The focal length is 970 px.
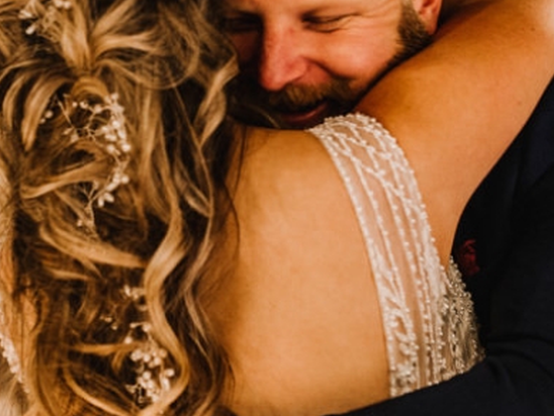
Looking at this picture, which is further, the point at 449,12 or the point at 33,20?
the point at 449,12

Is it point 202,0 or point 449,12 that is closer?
point 202,0

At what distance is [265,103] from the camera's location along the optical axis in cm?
114

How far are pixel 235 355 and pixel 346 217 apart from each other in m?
0.17

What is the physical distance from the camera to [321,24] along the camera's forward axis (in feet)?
3.68

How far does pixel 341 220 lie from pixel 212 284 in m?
0.13

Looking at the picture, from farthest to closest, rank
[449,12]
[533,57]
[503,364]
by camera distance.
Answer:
1. [449,12]
2. [533,57]
3. [503,364]

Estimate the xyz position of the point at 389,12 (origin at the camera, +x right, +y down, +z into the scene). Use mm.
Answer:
(130, -228, 1145)

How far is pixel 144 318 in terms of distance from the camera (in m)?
0.89

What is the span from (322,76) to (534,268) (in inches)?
13.7

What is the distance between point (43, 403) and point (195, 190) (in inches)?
10.5

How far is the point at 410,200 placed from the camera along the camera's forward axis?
0.90m

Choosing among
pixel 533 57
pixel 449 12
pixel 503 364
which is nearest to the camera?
pixel 503 364

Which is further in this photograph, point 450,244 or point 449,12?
point 449,12

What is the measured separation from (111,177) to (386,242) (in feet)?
0.85

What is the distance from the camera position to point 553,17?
1.15 metres

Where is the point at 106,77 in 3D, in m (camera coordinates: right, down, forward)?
(-0.15, -0.12, 0.86)

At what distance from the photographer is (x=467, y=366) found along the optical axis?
108 centimetres

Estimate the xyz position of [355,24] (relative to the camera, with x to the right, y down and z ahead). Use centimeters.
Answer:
(9, -21, 112)

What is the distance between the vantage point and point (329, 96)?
3.78 feet

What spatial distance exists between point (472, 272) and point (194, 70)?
0.46 m

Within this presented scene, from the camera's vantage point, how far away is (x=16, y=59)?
0.90 m

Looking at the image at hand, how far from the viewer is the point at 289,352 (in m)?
0.90
